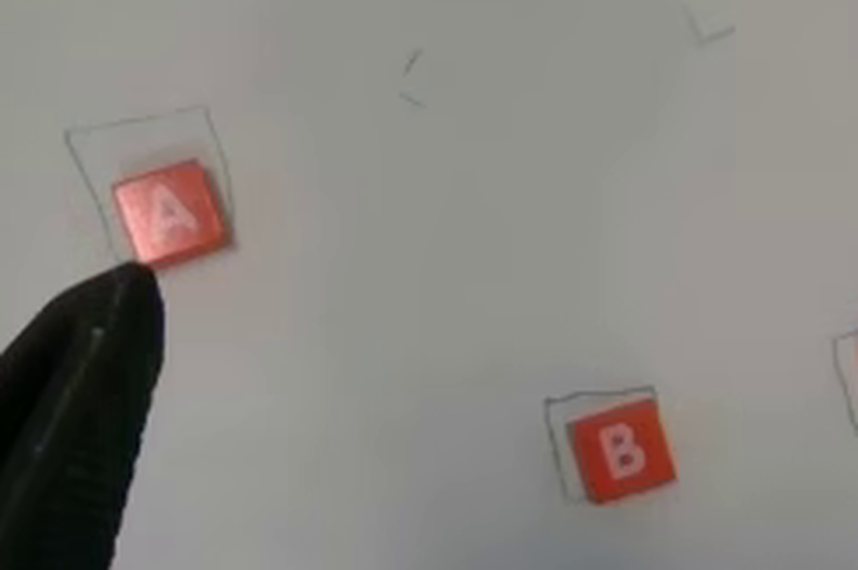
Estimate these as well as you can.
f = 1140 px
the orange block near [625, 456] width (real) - 30 mm.
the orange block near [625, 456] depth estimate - 388 mm.
